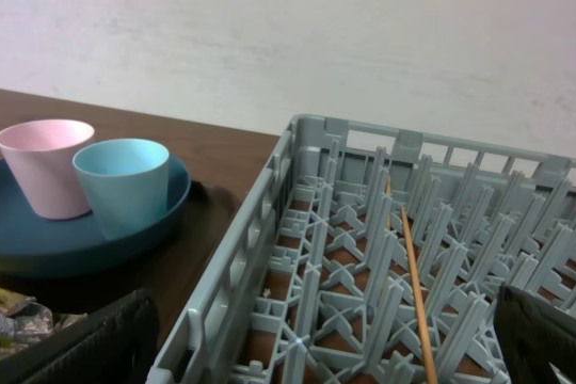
Please report the left/right offset of the light blue cup at (124,176) from the gripper. Roughly is fine. Spell it out.
Left by sixteen centimetres.
If we only count the gripper's forward direction, how far is the light blue cup at (124,176) from the fingertips? Roughly is fine. Spell it out.
Eighteen centimetres.
What lateral correction lines the TCP up with the plate at (50,240)? Roughly is fine. Spell it out.
Left by twenty-five centimetres.
Where is the grey rack at (560,239) left-right relative to the gripper fingers, and how far? Roughly is fine. Spell it out.
Right by twenty-two centimetres.
would 15 centimetres of forward travel leave the gripper short of the plate at (50,240)
True or false?
True.
